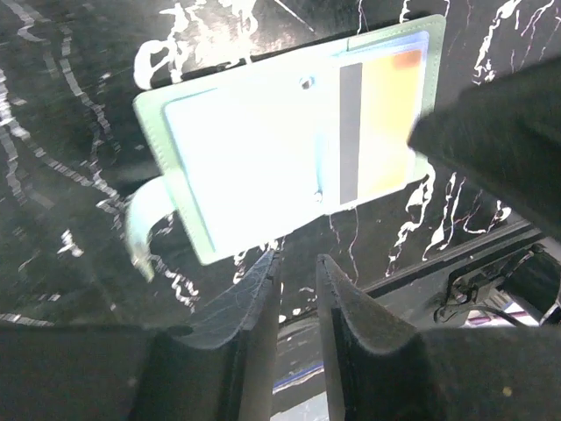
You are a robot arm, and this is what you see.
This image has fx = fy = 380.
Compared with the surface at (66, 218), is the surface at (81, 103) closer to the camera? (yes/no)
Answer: Yes
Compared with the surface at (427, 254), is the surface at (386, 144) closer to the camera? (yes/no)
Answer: Yes
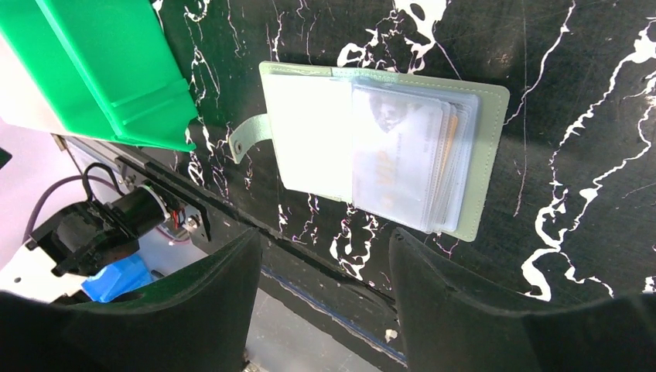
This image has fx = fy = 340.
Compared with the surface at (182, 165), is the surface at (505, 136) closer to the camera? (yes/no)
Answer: Yes
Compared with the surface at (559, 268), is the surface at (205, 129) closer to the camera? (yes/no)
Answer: No
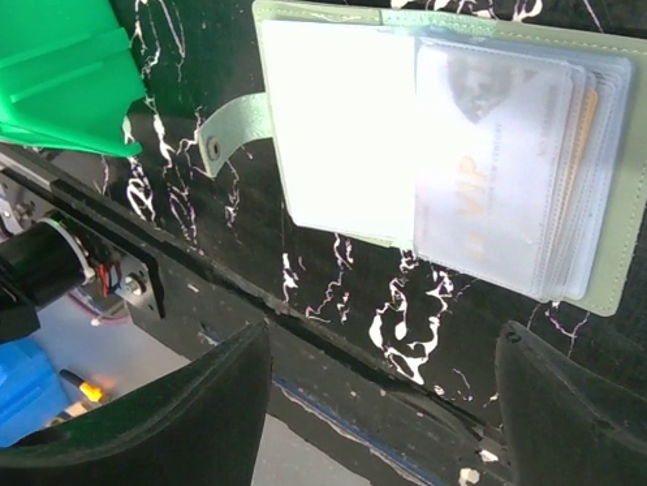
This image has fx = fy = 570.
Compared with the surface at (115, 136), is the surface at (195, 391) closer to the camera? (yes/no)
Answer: Yes
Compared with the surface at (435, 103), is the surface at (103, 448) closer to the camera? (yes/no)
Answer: Yes
